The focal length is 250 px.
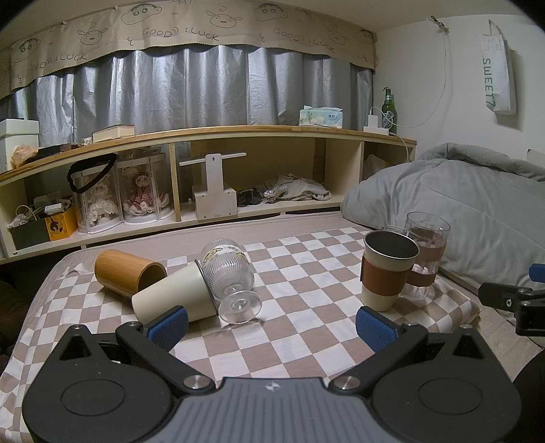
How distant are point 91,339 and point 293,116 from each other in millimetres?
1214

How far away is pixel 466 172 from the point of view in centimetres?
60.8

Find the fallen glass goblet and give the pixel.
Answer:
(229, 272)

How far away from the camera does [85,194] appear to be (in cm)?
66.0

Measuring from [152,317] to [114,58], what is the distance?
1040mm

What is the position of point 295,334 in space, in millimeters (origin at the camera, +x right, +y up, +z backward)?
(31, -114, -323)

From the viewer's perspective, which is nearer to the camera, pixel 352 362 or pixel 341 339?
pixel 352 362

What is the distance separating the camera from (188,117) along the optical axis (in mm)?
920

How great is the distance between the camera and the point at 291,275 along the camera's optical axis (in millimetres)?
449

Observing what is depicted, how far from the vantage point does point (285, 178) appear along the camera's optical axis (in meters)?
0.97

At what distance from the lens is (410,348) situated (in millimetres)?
73

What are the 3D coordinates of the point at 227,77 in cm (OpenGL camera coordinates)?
(-18.5, 71.8, -88.4)

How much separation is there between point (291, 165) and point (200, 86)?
1.765 ft

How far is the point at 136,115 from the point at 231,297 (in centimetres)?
91.3

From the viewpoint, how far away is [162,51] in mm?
739

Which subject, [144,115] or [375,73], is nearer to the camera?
[144,115]

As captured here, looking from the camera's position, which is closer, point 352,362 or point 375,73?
point 352,362

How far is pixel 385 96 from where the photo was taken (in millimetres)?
1035
